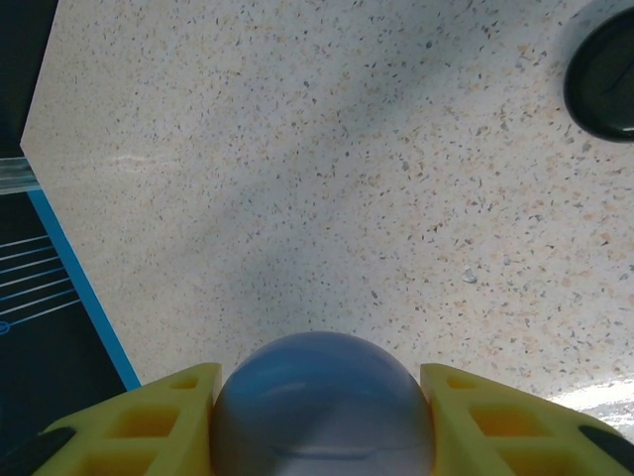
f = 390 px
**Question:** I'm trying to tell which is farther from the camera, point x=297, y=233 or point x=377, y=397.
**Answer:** Point x=297, y=233

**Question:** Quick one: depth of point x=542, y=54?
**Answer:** 17.1 centimetres

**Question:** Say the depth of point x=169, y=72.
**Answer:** 31.9 centimetres

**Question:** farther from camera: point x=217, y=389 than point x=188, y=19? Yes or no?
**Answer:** No

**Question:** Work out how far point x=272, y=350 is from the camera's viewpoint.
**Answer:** 8.2 centimetres

